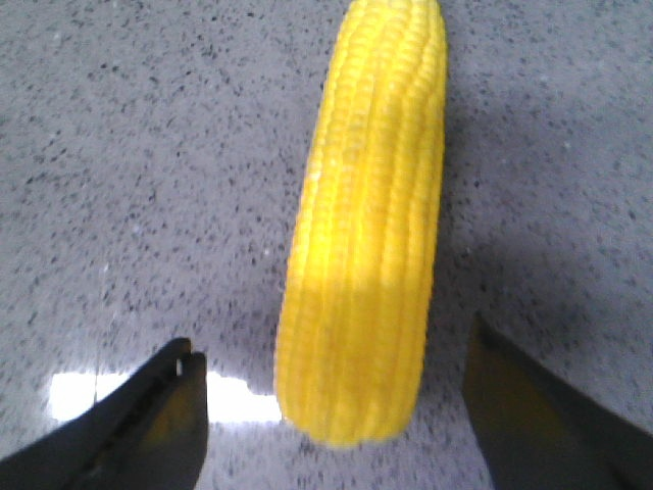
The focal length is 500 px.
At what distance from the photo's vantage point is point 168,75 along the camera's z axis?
0.707 feet

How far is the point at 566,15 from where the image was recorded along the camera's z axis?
0.22 metres

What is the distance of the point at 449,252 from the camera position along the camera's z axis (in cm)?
20.6

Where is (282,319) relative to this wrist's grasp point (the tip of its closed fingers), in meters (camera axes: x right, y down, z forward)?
(-0.017, -0.002, 0.058)

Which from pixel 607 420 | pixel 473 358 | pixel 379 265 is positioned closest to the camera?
pixel 607 420

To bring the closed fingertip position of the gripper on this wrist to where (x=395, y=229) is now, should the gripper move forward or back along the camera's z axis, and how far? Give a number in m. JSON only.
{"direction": "forward", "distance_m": 0.046}

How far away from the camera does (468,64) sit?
8.44 inches

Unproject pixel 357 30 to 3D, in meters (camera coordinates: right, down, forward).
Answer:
(0.012, -0.071, 0.178)

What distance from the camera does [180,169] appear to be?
0.692 ft

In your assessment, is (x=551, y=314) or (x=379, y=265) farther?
(x=551, y=314)

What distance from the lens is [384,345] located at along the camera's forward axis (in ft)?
0.52

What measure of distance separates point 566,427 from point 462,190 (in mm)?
144

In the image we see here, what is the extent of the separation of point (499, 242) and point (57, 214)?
182mm

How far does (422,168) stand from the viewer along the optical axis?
0.556ft

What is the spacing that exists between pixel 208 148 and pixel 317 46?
64mm

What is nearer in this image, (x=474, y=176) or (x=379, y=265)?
(x=379, y=265)

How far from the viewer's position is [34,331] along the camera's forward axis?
0.672ft

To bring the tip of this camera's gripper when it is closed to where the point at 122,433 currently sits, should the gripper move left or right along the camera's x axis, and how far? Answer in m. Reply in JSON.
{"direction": "left", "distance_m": 0.033}

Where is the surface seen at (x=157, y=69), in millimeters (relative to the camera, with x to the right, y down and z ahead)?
(-71, -70, 216)

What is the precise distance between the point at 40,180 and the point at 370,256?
14.5cm

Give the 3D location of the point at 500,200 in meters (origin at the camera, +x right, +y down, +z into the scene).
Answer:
(0.073, -0.013, 0.208)

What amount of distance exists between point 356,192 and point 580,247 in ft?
0.34

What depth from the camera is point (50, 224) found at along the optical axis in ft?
0.69

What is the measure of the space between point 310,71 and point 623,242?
0.481 ft

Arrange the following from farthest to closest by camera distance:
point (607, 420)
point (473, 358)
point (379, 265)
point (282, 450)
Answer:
point (282, 450) > point (379, 265) > point (473, 358) > point (607, 420)

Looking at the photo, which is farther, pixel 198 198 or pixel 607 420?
pixel 198 198

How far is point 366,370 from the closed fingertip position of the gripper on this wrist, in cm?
4.4
